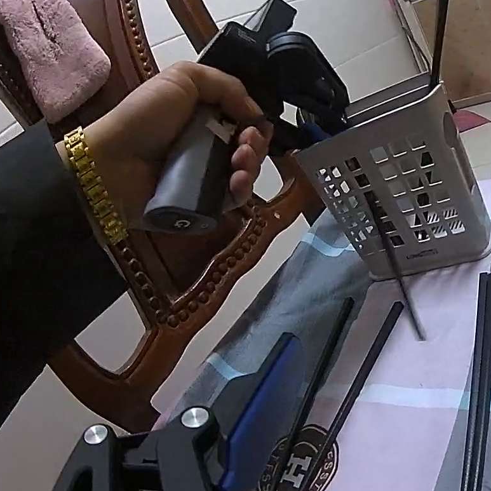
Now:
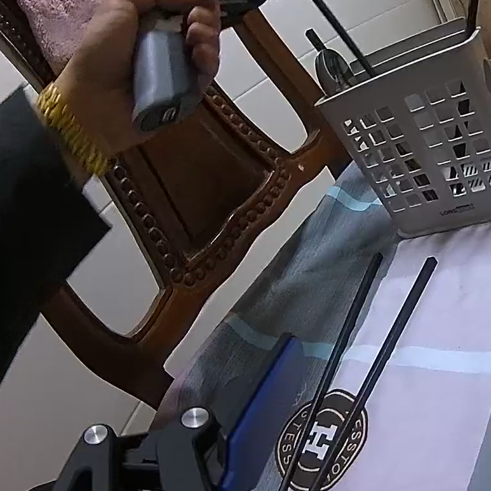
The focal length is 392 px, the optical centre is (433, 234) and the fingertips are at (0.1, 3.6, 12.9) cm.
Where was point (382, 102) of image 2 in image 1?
[351, 153]
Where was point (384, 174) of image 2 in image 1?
[356, 220]
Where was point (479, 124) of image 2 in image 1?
[439, 174]
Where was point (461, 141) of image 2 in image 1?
[423, 190]
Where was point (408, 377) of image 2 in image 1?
[375, 412]
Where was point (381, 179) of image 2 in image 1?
[353, 224]
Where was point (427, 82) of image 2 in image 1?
[391, 135]
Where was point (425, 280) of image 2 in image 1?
[392, 322]
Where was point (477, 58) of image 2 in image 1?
[438, 112]
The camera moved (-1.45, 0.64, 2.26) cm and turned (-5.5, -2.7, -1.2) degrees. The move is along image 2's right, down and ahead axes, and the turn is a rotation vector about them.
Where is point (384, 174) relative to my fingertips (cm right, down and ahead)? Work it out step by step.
Match in image 1: (356, 220)
Lens distortion: small
Without the rotation = (356, 220) rotated by (5.5, 2.7, 1.2) degrees = (375, 181)
Parallax in x = 375 - 384 = -9 px, too small to triangulate
Estimated depth ≈ 34.2 cm
Right of the camera = (x - centre x) × depth / focal length = (384 - 433) × 34.2 / 392 = -4.3 cm
Down from the camera = (y - centre y) × depth / focal length = (174 - 234) × 34.2 / 392 = -5.2 cm
Offset = (right, down, depth) - fingertips = (-4.3, -5.2, 34.2) - (0.1, 3.6, 12.9) = (-4.4, -8.8, 21.3) cm
Between the fingers? no
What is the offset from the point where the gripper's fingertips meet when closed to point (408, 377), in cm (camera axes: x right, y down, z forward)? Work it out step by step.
Match in image 1: (375, 412)
Lens distortion: too large to triangulate
Estimated depth ≈ 24.5 cm
Right of the camera ≈ -1.7 cm
Down from the camera ≈ 9.4 cm
Offset = (right, down, depth) - fingertips = (-1.7, 9.4, 24.5) - (0.1, 3.6, 12.9) = (-1.8, 5.8, 11.6) cm
Between the fingers? no
